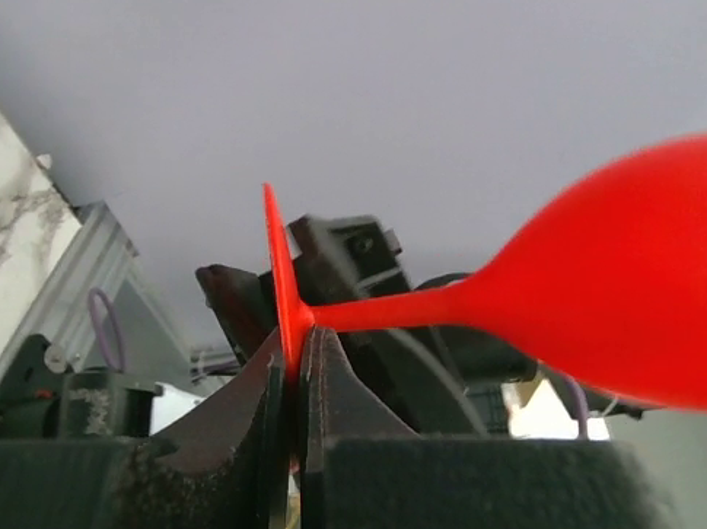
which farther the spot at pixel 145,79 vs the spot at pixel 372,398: the spot at pixel 145,79
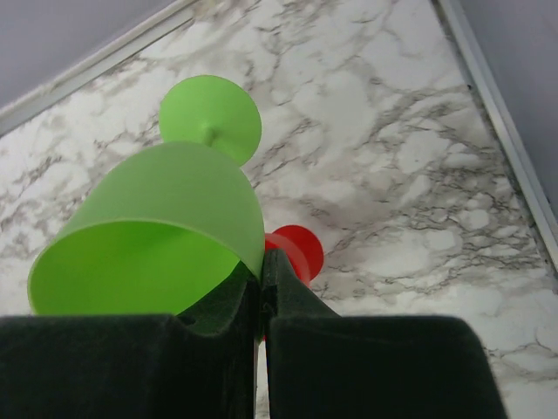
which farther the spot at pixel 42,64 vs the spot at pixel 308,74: the spot at pixel 42,64
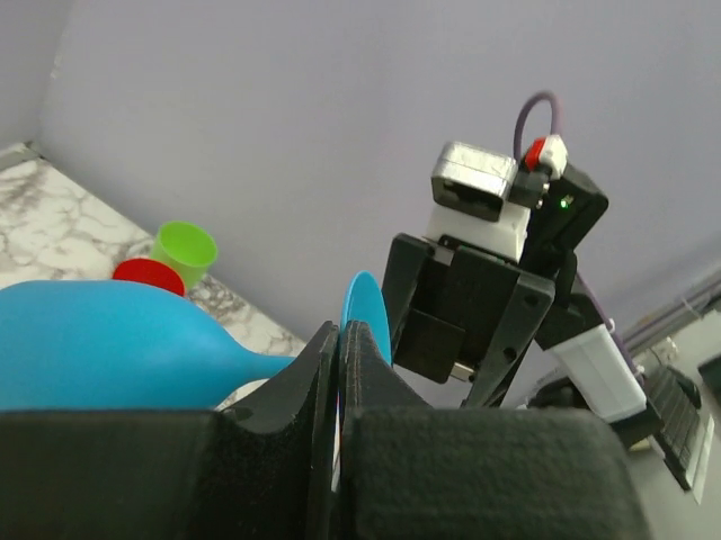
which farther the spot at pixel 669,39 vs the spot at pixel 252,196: the spot at pixel 252,196
